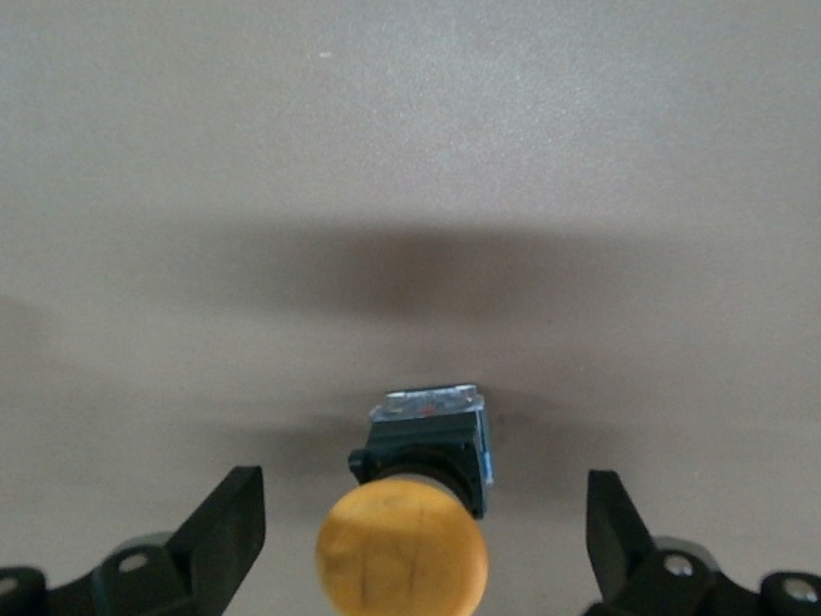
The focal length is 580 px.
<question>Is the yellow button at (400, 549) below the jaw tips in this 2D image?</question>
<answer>yes</answer>
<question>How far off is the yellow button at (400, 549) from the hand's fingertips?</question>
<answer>roughly 42 millimeters</answer>
